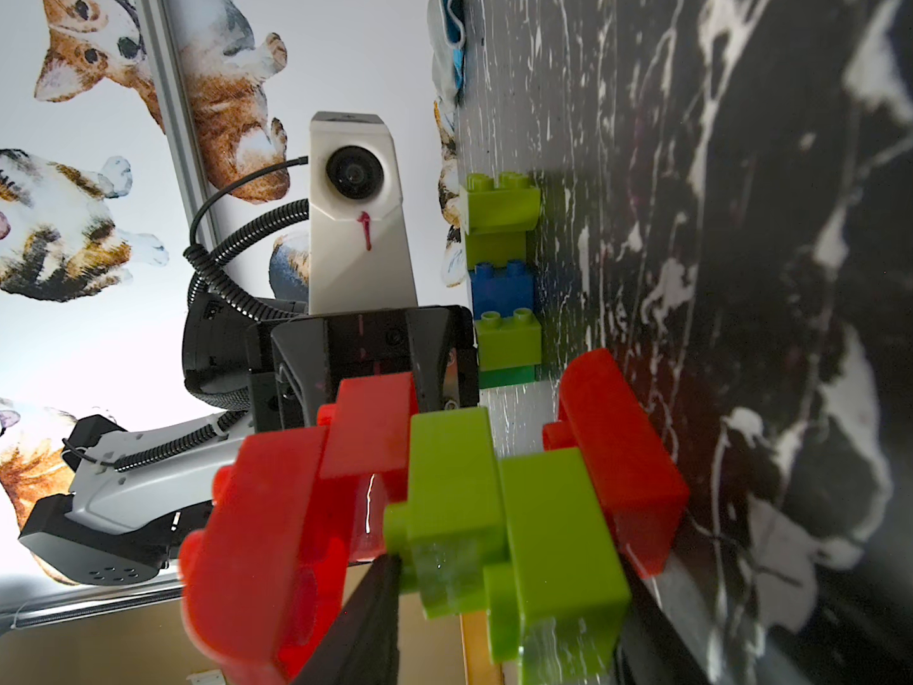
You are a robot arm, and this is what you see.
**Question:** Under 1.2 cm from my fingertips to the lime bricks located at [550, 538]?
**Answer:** no

